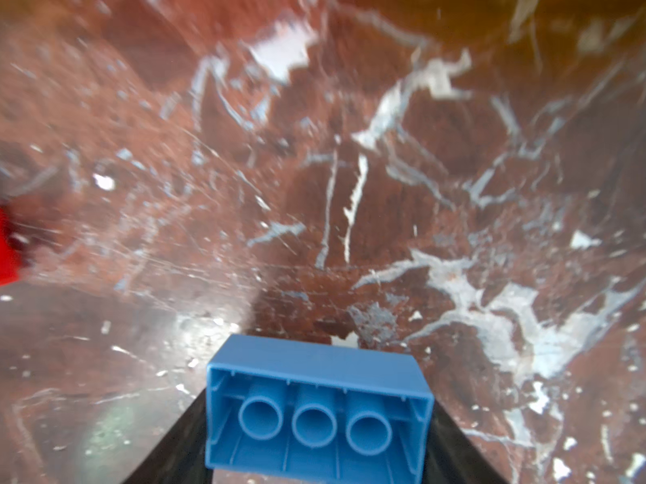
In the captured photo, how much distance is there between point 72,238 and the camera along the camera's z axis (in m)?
0.101

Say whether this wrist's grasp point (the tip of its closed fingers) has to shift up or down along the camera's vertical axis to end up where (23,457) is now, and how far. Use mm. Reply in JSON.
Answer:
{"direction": "down", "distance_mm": 41}

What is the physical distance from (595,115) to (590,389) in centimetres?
9.3

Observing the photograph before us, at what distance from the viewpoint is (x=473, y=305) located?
0.104 metres

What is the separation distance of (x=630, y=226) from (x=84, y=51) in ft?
0.641

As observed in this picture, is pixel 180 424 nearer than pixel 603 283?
Yes

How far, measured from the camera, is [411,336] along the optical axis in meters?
0.106

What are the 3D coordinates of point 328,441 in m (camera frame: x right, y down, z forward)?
(0.001, 0.054, 0.078)

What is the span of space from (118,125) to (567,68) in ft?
0.495

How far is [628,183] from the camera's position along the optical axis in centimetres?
9.7

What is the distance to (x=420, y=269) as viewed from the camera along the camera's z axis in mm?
102

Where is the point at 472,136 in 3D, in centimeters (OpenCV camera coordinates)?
(5.0, -3.3, 9.5)

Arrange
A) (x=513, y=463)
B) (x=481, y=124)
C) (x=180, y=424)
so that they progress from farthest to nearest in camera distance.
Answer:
1. (x=513, y=463)
2. (x=481, y=124)
3. (x=180, y=424)

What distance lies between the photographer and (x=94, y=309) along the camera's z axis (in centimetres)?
10.5

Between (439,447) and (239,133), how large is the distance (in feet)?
0.347

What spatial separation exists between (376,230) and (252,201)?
0.151ft

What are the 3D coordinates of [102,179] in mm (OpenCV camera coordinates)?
(-82, -22, 97)

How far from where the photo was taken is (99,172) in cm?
9.7

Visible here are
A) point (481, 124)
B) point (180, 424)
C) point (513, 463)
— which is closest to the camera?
point (180, 424)

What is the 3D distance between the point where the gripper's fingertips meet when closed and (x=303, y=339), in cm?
2.0

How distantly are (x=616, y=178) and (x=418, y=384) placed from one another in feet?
0.305

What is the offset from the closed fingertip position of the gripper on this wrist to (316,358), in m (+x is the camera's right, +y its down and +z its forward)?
(0.004, -0.017, -0.009)

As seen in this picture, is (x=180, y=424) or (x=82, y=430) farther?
(x=82, y=430)

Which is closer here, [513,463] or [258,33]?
[258,33]

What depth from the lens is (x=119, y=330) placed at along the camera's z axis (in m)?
0.106

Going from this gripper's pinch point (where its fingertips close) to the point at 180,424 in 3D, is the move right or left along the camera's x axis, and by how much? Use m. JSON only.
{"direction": "left", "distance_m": 0.033}

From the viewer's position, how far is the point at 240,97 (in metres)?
0.093
